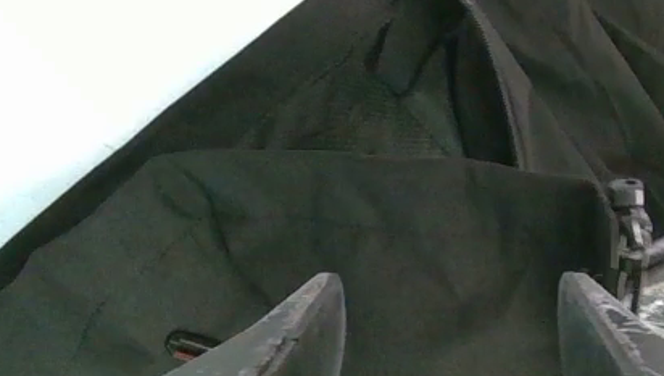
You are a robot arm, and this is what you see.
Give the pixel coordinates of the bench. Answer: not in this picture
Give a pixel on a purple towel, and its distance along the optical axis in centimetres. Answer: not in view
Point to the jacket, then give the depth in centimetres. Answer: (416, 252), 23.4 centimeters
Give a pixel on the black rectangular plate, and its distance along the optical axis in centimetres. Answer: not in frame
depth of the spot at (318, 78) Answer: 32.7 centimeters
